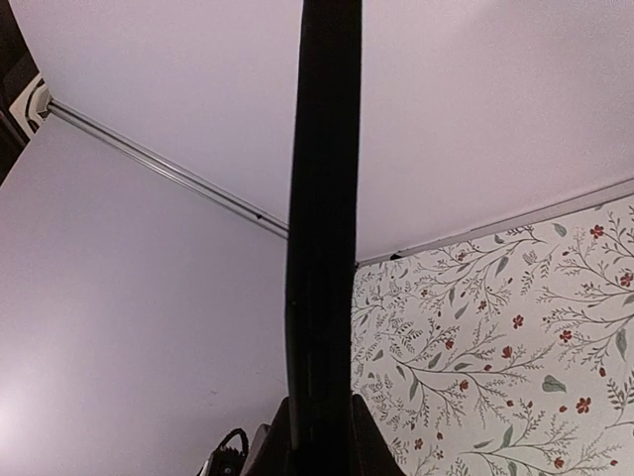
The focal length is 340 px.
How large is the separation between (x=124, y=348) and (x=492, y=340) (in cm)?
73.1

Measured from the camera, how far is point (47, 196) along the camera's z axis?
632 mm

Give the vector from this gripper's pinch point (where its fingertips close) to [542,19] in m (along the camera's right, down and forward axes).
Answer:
(0.188, -0.236, 0.108)

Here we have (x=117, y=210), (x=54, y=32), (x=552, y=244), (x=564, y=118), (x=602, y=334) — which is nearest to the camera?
(x=602, y=334)

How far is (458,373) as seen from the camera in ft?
1.319

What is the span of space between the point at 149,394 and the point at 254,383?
0.257 m

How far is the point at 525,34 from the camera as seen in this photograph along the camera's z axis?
0.222 metres

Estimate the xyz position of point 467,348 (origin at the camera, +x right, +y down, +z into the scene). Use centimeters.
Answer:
(20.1, 15.2, 41.2)

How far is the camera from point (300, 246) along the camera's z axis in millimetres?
56

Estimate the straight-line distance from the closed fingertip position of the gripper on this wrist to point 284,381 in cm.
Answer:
76.9

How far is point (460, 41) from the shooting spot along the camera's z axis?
0.858 feet

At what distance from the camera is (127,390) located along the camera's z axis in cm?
63.6

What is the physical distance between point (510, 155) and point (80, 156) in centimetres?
89.5

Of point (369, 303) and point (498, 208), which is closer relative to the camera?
point (498, 208)

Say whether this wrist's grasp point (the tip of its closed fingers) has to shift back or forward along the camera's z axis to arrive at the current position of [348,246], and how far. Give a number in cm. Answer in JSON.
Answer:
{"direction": "back", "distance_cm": 3.7}

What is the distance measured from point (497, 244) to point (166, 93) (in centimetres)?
59.0

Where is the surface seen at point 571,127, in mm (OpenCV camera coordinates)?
(269, -116, 278)

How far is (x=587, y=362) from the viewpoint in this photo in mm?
246

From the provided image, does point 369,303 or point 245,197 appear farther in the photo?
point 245,197

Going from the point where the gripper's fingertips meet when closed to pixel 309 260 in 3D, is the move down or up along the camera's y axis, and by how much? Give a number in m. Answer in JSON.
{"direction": "up", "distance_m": 0.048}

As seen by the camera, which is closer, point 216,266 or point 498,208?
point 498,208

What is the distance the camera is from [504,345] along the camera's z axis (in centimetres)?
35.8

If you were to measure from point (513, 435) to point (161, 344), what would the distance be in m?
0.707

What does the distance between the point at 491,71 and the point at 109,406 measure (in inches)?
36.09

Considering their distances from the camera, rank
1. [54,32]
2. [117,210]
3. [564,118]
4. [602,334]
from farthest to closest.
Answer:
[117,210]
[54,32]
[564,118]
[602,334]

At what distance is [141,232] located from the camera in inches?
28.47

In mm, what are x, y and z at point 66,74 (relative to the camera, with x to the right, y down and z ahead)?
(-556, -356, 543)
